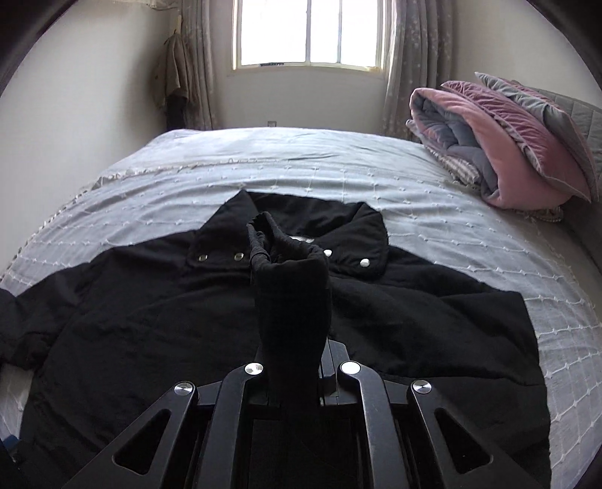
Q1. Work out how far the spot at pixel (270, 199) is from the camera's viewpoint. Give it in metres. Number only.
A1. 0.401

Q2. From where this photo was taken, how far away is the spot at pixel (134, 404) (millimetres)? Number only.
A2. 121

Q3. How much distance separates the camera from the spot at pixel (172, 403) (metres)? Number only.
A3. 0.053

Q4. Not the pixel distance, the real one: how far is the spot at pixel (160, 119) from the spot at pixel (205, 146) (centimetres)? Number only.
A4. 147.5

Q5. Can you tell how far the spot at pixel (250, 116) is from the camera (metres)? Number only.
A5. 1.957

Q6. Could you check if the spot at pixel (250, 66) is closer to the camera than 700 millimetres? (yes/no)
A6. No

